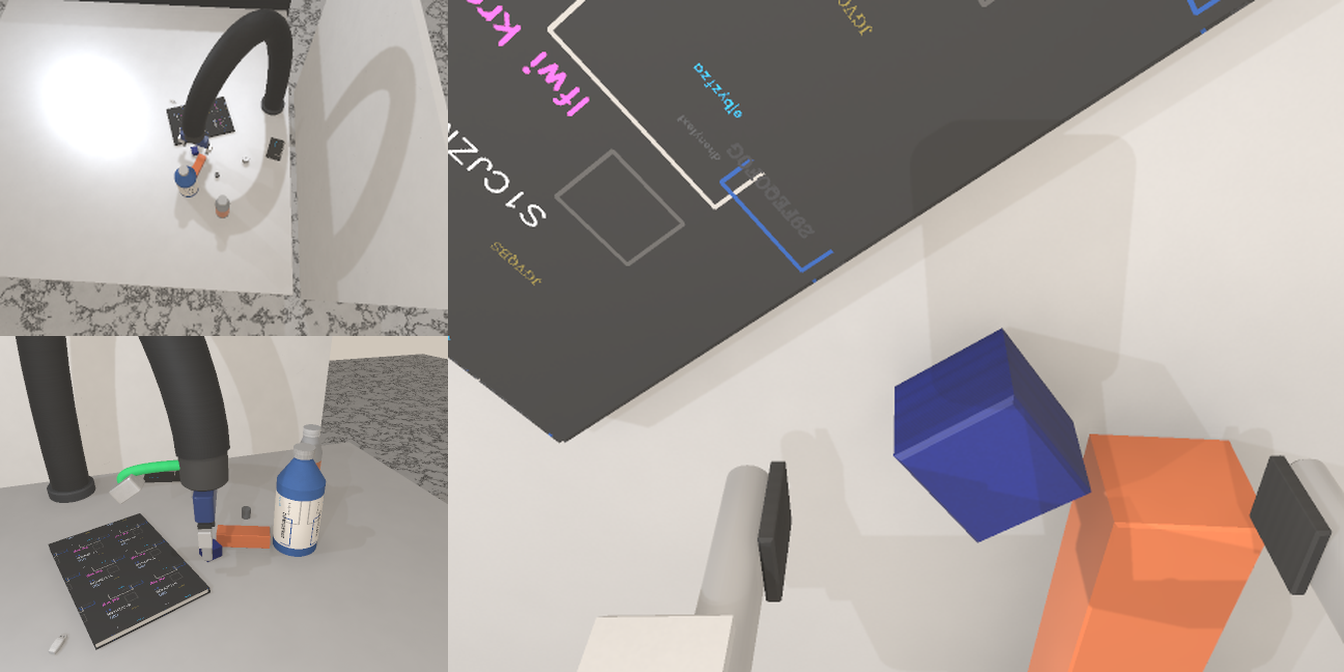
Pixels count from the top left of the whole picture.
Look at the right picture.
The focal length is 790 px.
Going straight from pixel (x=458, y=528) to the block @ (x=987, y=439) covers 12.4 cm.
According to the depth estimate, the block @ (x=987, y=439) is 13.0 cm from the camera.
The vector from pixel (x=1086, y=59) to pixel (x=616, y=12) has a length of 6.2 cm.
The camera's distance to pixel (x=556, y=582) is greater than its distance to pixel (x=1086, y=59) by 8.1 cm.
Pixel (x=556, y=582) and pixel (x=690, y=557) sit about 3.4 cm from each other.
